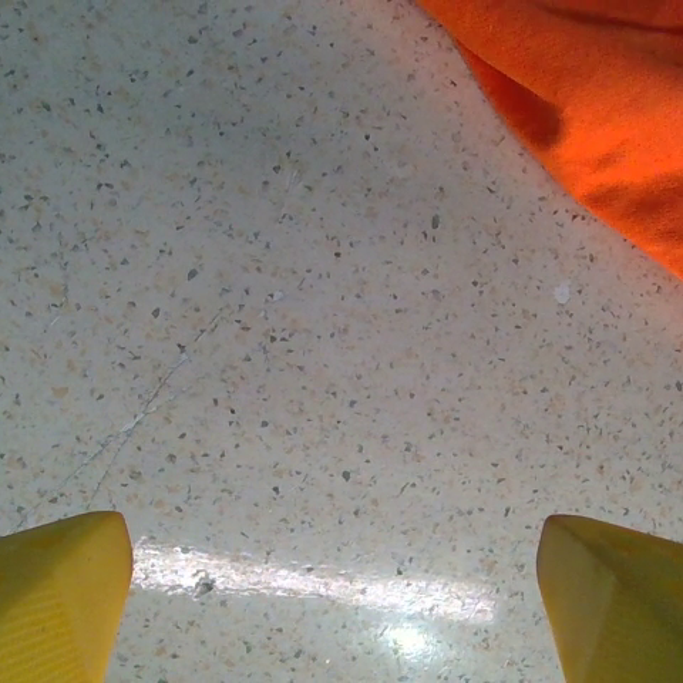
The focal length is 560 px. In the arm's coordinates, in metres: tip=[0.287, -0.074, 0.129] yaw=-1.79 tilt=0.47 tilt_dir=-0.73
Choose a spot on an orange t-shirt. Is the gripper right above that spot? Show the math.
Orange t-shirt: at (666, 157)
Going straight down, the gripper lands at: (258, 412)
Gap right in the picture ≈ 0.150 m
Gap up in the picture ≈ 0.094 m
Picture right, in the arm's axes = (cos(yaw), sin(yaw)) = (cos(-1.79), sin(-1.79)) = (-0.217, -0.976)
Picture up, in the arm's axes = (-sin(yaw), cos(yaw)) = (0.976, -0.217)
Move = gap right × picture right + gap up × picture up = 0.150 × (-0.217, -0.976) + 0.094 × (0.976, -0.217) = (0.059, -0.167) m
Target = tip + move = (0.287, -0.074) + (0.059, -0.167) = (0.346, -0.241) m
Length of the move = √(0.059² + (-0.167)²) = 0.177 m
Lined up (within 0.02 m)? 0.177 ≥ 0.02, so no
